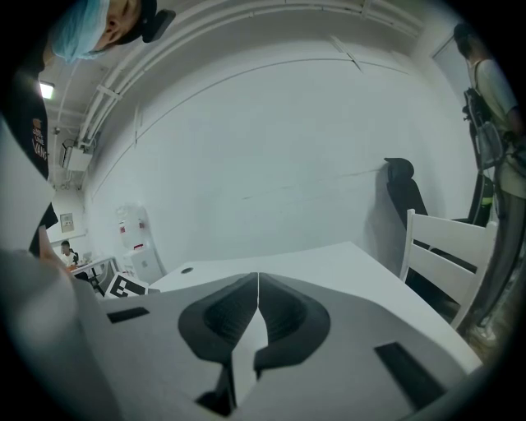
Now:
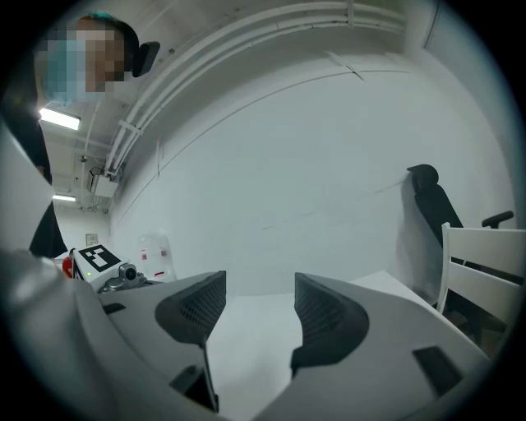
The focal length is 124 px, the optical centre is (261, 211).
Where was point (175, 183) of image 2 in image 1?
[154, 151]
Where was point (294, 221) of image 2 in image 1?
[273, 193]
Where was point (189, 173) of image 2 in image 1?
[169, 141]
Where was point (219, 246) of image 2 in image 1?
[198, 215]
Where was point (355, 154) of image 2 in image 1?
[338, 137]
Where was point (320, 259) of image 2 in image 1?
[295, 230]
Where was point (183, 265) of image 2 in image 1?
[162, 236]
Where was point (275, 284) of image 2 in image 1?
[252, 251]
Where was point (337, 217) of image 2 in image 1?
[313, 193]
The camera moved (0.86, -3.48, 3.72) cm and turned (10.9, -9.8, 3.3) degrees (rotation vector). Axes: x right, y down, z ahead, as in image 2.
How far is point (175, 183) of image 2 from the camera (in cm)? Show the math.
In image 1: (154, 151)
Lens distortion: too large to triangulate
Depth ~ 117.5 cm
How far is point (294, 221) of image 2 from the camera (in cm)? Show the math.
In image 1: (273, 193)
Lens distortion: small
Without the rotation = (273, 193) rotated by (-10.9, 9.8, -3.3) degrees = (294, 215)
Disparity in y = 215 - 221 = -6 px, too small to triangulate
Depth ~ 73.7 cm
